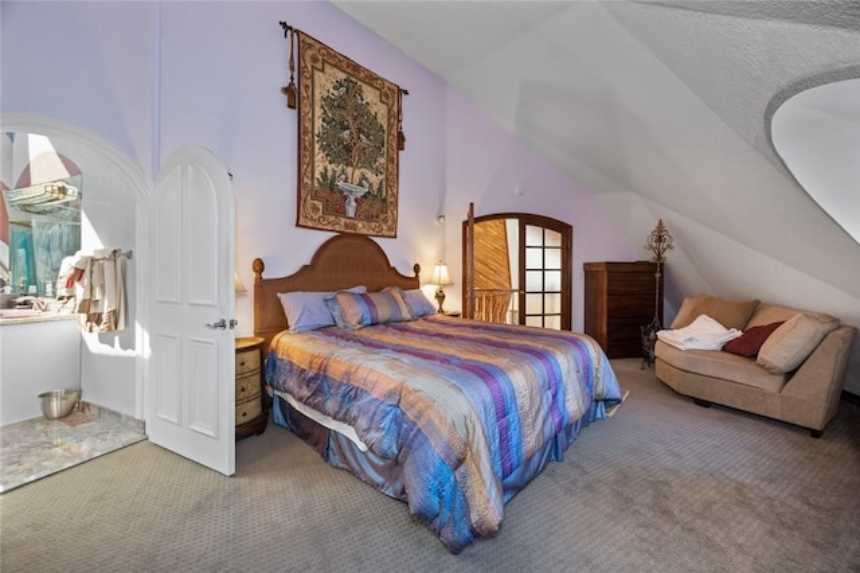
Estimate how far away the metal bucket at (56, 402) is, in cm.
303.7
